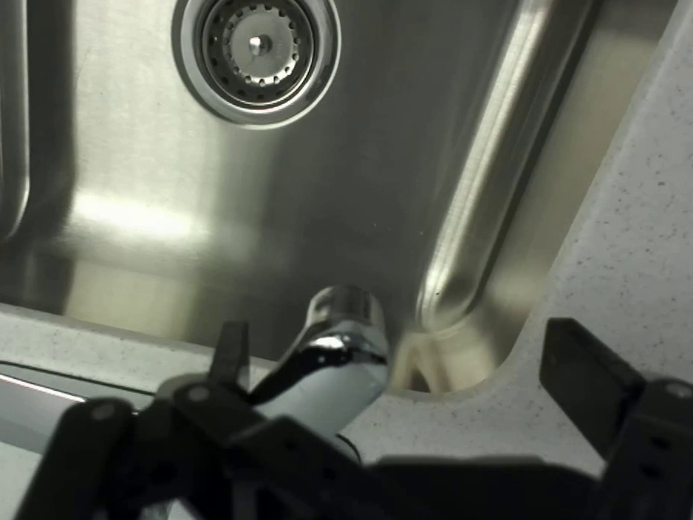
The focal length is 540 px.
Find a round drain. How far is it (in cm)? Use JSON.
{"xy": [259, 46], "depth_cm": 41.1}
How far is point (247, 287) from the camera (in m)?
0.456
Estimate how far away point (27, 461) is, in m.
0.372
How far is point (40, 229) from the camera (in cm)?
44.4
